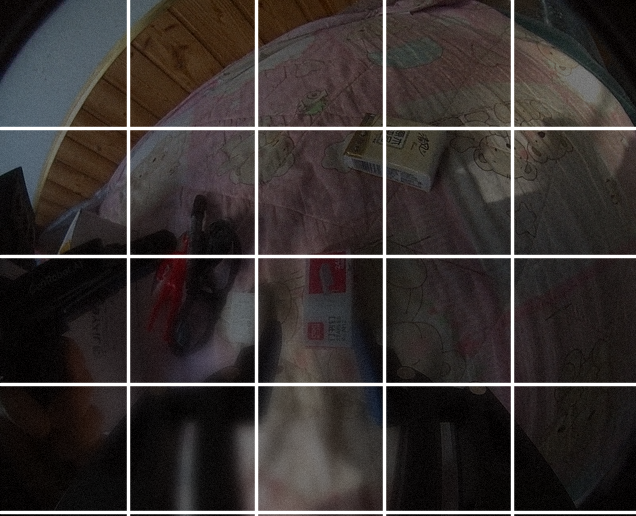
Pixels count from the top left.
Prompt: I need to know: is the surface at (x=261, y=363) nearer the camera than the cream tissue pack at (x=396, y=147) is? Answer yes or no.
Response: Yes.

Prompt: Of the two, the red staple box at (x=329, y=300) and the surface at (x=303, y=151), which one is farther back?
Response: The surface at (x=303, y=151).

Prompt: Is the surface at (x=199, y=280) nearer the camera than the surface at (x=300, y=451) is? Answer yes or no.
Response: No.

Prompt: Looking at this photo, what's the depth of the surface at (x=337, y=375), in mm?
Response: 171 millimeters.

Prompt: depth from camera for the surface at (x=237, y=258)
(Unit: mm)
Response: 228 millimeters.

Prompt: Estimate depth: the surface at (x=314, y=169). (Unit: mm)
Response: 222 millimeters.

